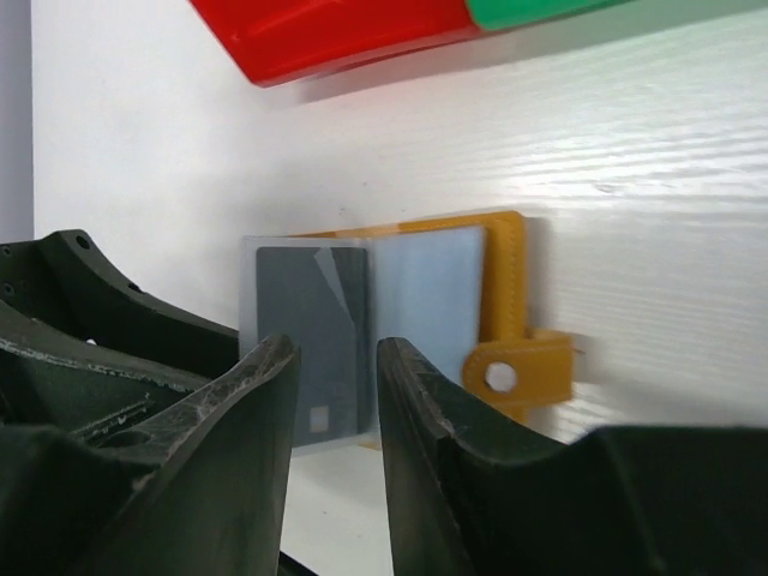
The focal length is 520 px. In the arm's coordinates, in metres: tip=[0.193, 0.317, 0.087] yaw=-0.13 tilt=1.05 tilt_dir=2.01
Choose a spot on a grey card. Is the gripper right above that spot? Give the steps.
Grey card: at (311, 279)
Where the gripper would land: (455, 328)
Gap right in the picture: about -0.057 m
Gap up in the picture: about 0.017 m
Picture right, in the arm's axes = (cos(yaw), sin(yaw)) = (cos(-0.13), sin(-0.13)) = (0.992, -0.130)
Picture up, in the arm's axes = (-sin(yaw), cos(yaw)) = (0.130, 0.992)
Move = gap right * picture right + gap up * picture up = -0.057 * (0.992, -0.130) + 0.017 * (0.130, 0.992) = (-0.054, 0.024) m
Target = tip + move = (0.193, 0.317) + (-0.054, 0.024) = (0.139, 0.341) m
Distance to move = sqrt((-0.054)^2 + 0.024^2) = 0.059 m
Lined up (within 0.02 m)? 0.059 >= 0.02, so no
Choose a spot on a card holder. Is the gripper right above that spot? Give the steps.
Card holder: at (519, 365)
Where the gripper would land: (455, 328)
Gap right in the picture: about 0.032 m
Gap up in the picture: about -0.008 m
Picture right, in the arm's axes = (cos(yaw), sin(yaw)) = (cos(-0.13), sin(-0.13)) = (0.992, -0.130)
Picture up, in the arm's axes = (-sin(yaw), cos(yaw)) = (0.130, 0.992)
Move = gap right * picture right + gap up * picture up = 0.032 * (0.992, -0.130) + (-0.008) * (0.130, 0.992) = (0.031, -0.012) m
Target = tip + move = (0.193, 0.317) + (0.031, -0.012) = (0.224, 0.305) m
Distance to move = sqrt(0.031^2 + (-0.012)^2) = 0.033 m
Lined up (within 0.02 m)? 0.033 >= 0.02, so no
